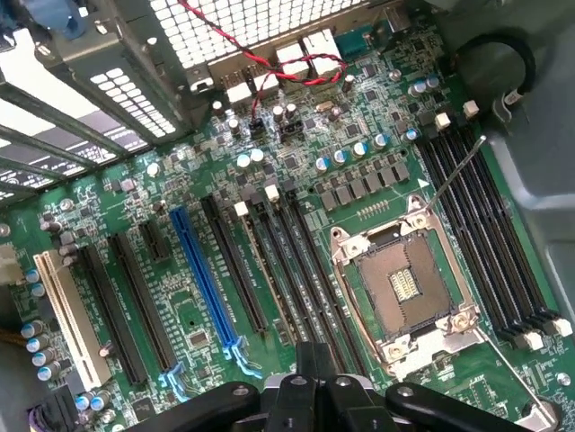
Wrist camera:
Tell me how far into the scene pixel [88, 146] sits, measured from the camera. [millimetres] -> 194 mm
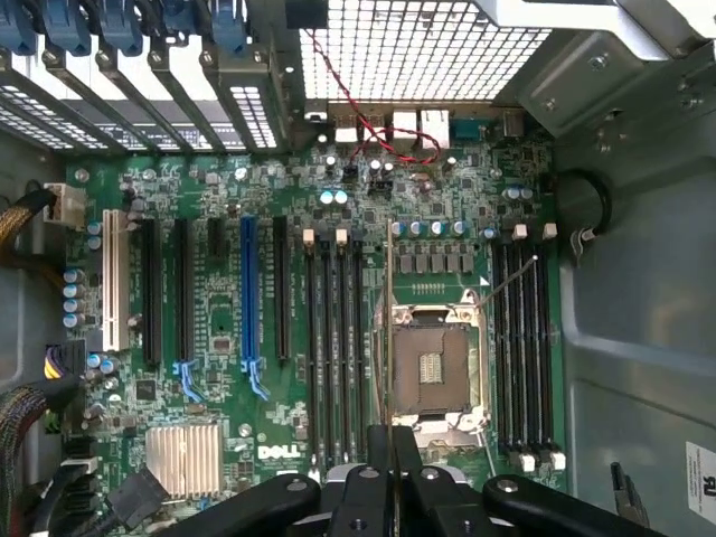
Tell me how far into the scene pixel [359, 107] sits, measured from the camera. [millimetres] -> 267 mm
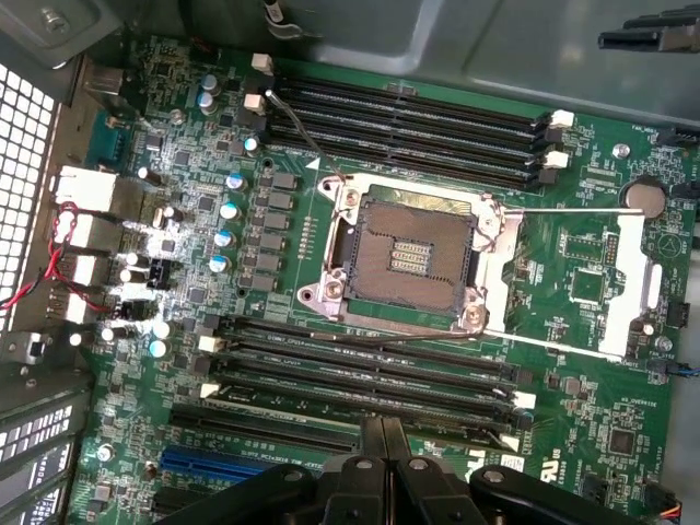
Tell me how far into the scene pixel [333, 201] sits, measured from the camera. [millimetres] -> 220 mm
